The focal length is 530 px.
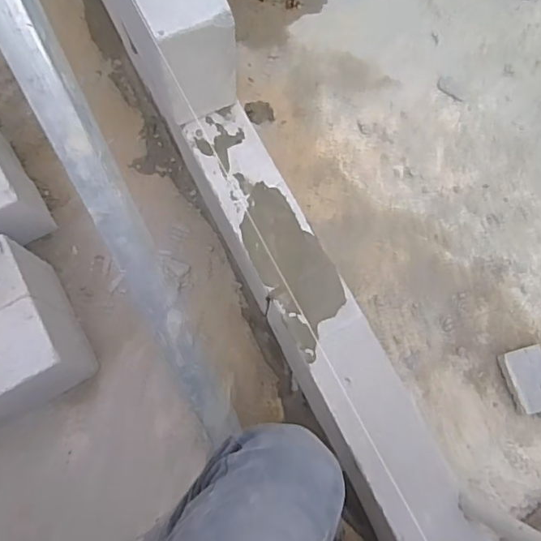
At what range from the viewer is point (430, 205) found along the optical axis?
0.956 m

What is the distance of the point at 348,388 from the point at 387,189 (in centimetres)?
41.7

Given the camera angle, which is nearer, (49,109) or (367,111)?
(49,109)

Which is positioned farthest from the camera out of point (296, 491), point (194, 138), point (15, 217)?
point (15, 217)

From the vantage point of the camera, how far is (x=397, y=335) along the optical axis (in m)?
0.906

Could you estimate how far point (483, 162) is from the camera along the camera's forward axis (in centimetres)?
97.6

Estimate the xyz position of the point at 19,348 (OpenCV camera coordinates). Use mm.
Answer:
(-314, 94, 703)

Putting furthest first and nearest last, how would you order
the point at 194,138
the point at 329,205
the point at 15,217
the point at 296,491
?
the point at 329,205 → the point at 15,217 → the point at 194,138 → the point at 296,491

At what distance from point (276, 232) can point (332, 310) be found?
131 millimetres

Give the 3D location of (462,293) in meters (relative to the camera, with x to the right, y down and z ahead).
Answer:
(0.337, 0.037, 0.916)

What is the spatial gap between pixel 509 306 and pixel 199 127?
605 millimetres

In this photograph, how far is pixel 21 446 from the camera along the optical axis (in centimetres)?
85.9

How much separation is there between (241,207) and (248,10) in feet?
1.716

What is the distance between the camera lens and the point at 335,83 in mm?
1002

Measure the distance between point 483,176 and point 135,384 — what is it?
715mm

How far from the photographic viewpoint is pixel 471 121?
98.8 centimetres

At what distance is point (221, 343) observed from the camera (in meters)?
0.904

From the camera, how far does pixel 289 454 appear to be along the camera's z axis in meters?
0.521

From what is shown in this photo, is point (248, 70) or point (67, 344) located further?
point (248, 70)

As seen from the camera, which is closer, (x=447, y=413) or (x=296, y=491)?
(x=296, y=491)

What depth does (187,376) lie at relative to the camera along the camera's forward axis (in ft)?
2.249

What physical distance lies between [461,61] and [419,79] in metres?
0.098

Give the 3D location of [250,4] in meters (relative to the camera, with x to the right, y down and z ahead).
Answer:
(-0.041, -0.544, 1.027)
